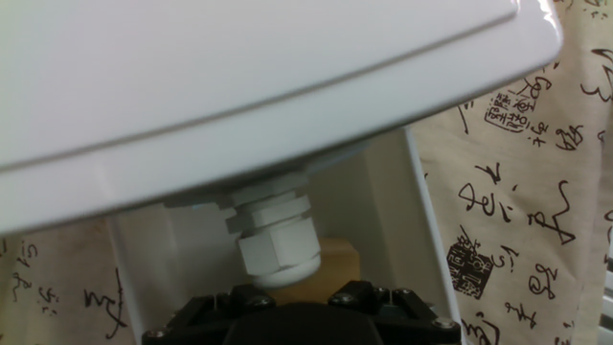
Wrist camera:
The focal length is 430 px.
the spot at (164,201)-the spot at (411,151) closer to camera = spot at (164,201)
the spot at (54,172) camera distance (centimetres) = 10.1
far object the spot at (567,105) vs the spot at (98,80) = spot at (567,105)
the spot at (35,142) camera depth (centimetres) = 10.1
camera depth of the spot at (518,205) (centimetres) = 30.6
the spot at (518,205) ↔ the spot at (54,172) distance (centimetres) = 29.2
